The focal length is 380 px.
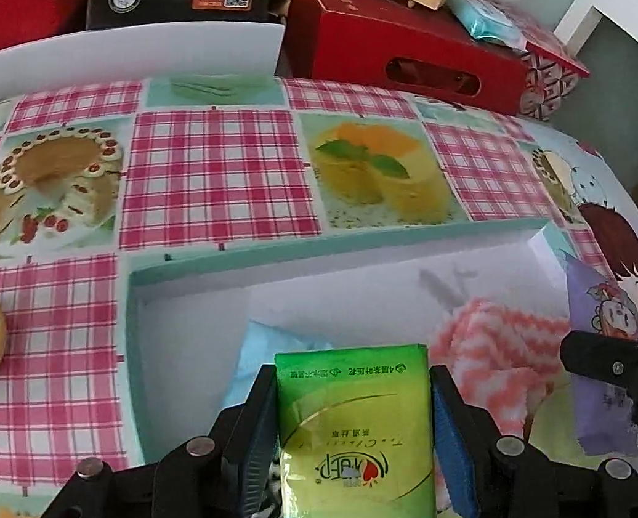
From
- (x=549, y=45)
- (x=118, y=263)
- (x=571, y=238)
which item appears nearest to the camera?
(x=118, y=263)

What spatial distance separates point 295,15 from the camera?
0.424m

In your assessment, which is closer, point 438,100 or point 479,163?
point 479,163

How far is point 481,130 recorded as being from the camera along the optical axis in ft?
1.152

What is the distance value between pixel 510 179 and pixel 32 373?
1.291 feet

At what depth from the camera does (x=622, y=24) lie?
40.9cm

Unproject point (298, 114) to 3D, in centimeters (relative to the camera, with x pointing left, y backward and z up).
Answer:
(1.7, -28.6, 11.5)

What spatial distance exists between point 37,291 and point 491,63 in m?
0.555

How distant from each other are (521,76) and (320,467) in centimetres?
57.4

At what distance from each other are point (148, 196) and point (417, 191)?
18.8cm

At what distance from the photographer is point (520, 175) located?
327mm

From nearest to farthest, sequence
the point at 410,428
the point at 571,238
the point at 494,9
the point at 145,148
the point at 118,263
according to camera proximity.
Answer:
the point at 410,428 → the point at 118,263 → the point at 145,148 → the point at 571,238 → the point at 494,9

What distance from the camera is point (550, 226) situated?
0.254 metres

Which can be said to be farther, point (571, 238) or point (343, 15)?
point (343, 15)

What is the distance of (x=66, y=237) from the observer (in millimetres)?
189

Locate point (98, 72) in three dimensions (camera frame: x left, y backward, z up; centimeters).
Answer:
(21.7, -28.8, 18.1)

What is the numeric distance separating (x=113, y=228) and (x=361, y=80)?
327 mm

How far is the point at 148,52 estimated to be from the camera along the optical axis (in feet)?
0.961

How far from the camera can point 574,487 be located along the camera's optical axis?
0.059m

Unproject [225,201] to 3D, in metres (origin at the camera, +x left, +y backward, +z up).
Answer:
(0.058, -0.227, 0.035)

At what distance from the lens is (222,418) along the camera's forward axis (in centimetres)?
9.1

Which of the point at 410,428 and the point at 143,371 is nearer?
the point at 410,428

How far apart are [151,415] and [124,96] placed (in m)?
0.243
